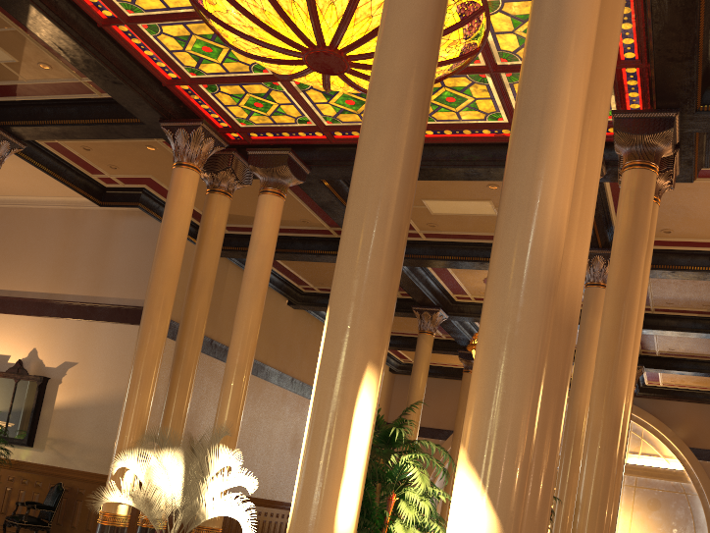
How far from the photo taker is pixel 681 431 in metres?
23.9

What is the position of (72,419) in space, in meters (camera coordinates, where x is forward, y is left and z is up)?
(15.04, 5.00, -2.72)

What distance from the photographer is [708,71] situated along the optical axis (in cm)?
864

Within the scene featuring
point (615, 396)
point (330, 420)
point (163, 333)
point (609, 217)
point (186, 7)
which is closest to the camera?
point (330, 420)

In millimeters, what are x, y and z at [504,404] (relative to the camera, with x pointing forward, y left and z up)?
(3894, -704, -637)

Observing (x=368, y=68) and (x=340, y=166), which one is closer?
(x=368, y=68)

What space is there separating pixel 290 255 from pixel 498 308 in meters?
12.4

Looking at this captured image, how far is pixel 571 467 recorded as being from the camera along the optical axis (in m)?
12.3

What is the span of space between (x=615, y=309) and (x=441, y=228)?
597cm

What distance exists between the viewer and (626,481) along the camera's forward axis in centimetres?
2385

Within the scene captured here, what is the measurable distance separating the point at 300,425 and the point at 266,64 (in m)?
13.5

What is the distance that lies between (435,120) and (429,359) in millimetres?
8293

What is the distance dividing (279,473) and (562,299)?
54.2 feet

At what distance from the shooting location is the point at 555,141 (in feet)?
13.9

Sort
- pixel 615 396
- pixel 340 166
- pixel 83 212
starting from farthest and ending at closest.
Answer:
pixel 83 212 → pixel 340 166 → pixel 615 396

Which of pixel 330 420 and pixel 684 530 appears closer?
pixel 330 420

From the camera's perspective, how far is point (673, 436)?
2364cm

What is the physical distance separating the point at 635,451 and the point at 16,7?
20.4 m

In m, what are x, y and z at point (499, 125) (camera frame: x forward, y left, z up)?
(10.50, -1.70, 1.64)

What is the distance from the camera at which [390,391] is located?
27242 mm

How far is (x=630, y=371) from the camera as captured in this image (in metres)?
8.53

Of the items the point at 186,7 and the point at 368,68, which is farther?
the point at 186,7

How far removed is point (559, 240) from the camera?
4168 millimetres
